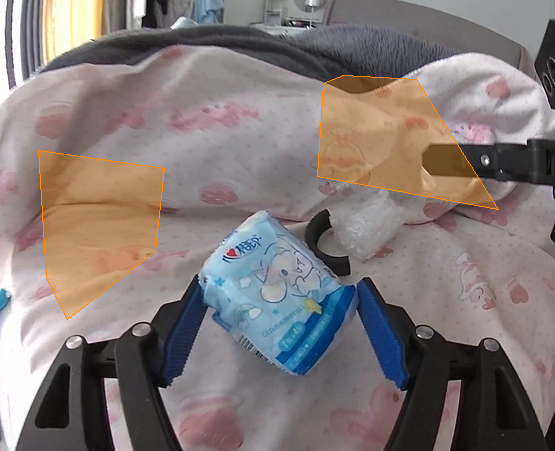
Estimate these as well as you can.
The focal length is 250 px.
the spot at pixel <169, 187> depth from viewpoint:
19 cm
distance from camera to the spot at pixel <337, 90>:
26 cm
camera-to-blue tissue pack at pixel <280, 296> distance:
10 cm
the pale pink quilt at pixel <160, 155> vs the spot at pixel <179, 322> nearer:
The spot at pixel <179, 322>
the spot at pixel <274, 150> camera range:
19 cm
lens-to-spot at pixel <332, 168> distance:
20 cm
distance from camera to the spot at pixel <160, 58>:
18 cm
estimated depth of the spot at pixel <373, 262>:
18 cm
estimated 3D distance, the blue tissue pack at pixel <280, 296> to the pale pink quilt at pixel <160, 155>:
15 cm
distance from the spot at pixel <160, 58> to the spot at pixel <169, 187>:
13 cm
